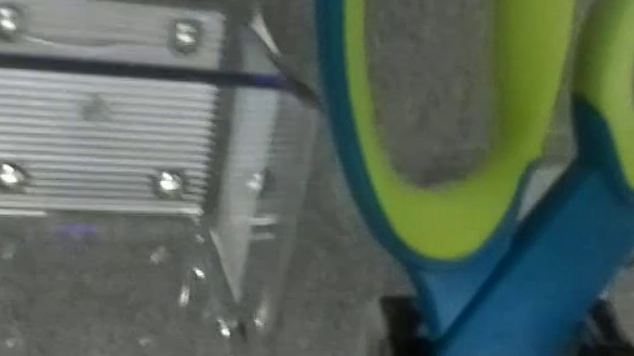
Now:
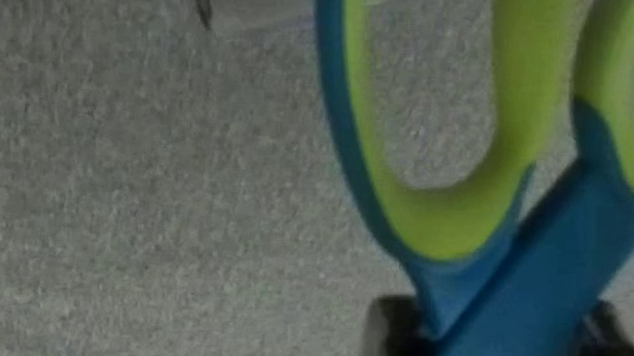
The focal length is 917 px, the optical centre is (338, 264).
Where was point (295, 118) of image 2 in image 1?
out of view
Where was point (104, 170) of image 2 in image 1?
out of view
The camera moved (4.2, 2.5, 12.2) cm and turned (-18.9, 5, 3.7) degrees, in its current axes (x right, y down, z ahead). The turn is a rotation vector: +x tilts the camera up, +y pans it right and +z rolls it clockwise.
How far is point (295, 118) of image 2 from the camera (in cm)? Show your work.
Match in image 1: out of view, so can't triangulate
Depth by eye ≈ 36.6 cm
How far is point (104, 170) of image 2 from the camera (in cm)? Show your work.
Match in image 1: out of view, so can't triangulate
Depth by eye ≈ 35.6 cm
